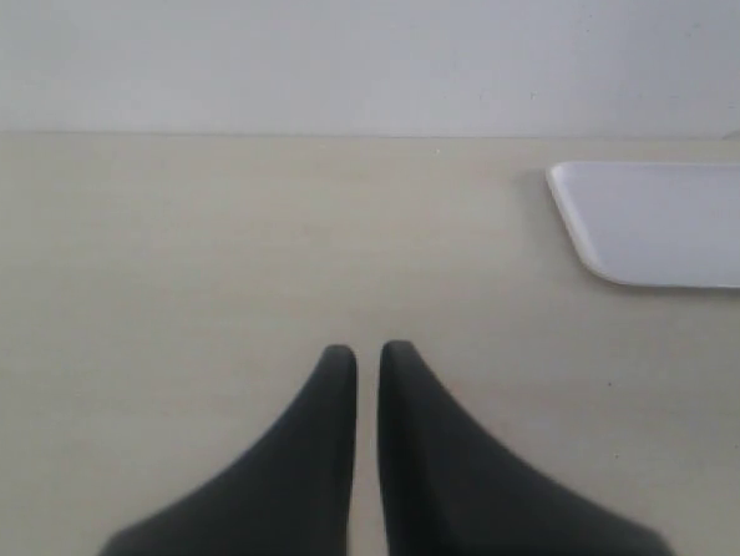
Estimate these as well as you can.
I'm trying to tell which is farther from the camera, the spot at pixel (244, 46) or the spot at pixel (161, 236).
The spot at pixel (244, 46)
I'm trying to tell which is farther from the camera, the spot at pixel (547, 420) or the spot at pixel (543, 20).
The spot at pixel (543, 20)
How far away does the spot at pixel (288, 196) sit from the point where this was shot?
57.0 cm
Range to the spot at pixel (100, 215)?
54.3 cm
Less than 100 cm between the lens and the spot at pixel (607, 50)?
Yes
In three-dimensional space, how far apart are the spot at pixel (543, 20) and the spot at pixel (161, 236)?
41.6 cm
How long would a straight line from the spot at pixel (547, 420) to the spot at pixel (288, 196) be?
32.0 cm
